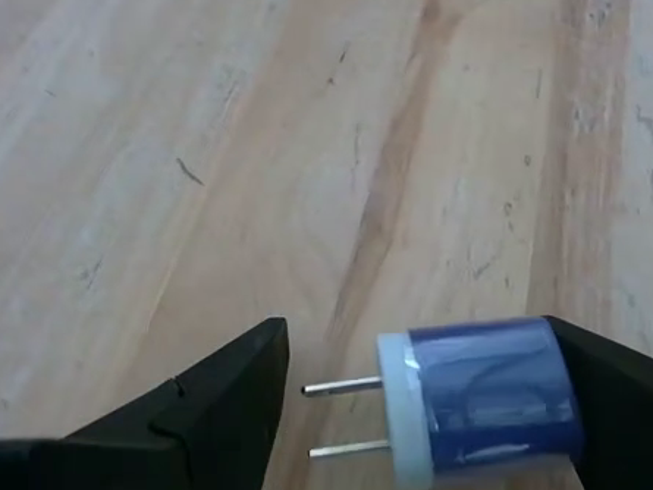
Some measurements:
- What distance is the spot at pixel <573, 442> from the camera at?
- 8.1cm
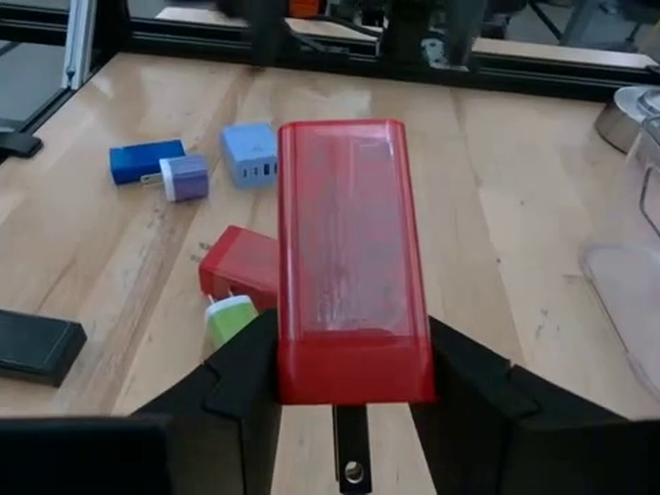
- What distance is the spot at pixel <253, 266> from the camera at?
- 27.7cm
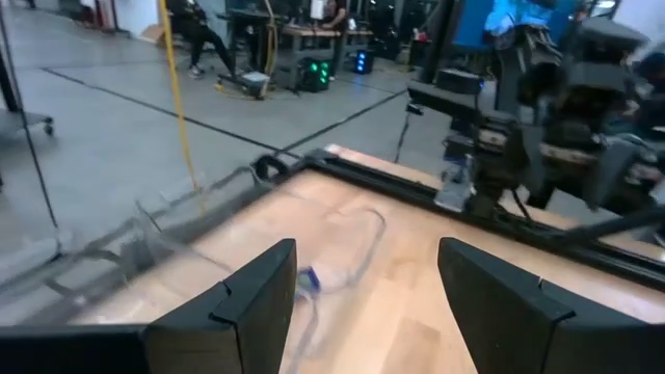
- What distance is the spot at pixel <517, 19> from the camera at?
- 100.5cm
